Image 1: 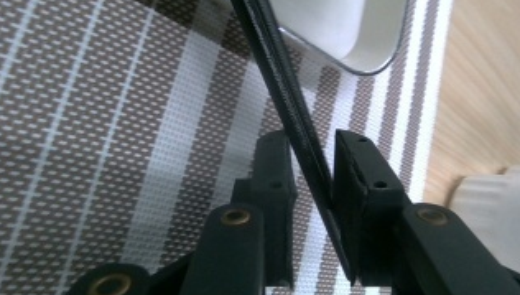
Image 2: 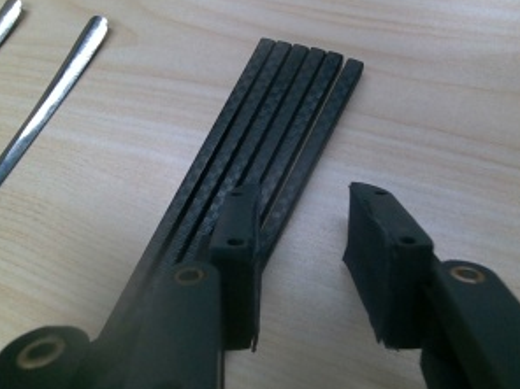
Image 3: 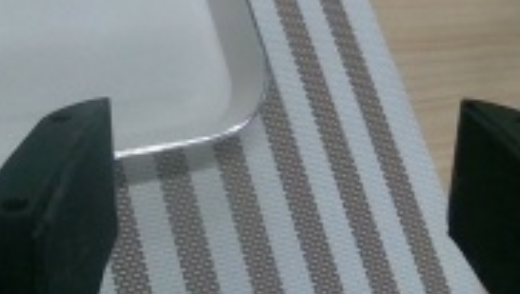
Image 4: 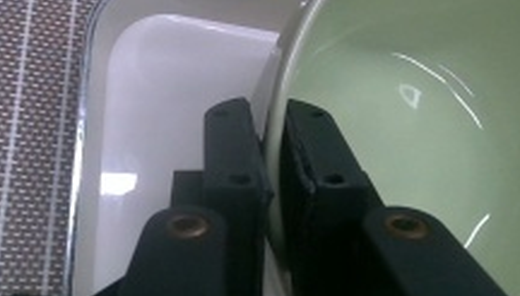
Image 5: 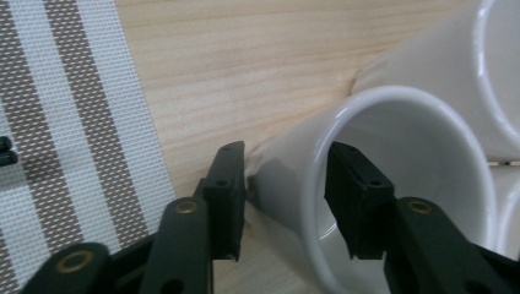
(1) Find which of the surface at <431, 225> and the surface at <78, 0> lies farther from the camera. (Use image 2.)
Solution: The surface at <78, 0>.
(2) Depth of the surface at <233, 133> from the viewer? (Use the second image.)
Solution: 5.1 inches.
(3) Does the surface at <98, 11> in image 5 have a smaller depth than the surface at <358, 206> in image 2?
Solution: Nope.
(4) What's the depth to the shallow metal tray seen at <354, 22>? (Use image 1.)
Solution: 5.9 inches.
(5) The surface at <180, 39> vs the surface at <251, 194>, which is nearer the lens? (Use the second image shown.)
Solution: The surface at <251, 194>.
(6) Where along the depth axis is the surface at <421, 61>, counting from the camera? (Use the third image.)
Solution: 11.1 inches.
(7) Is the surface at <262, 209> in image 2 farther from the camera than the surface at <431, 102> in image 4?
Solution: Nope.
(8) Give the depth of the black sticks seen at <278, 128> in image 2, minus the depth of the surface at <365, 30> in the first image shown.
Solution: -0.9 inches.
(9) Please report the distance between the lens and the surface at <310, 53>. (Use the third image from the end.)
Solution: 10.2 inches.
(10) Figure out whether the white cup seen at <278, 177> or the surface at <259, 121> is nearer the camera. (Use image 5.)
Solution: The white cup seen at <278, 177>.
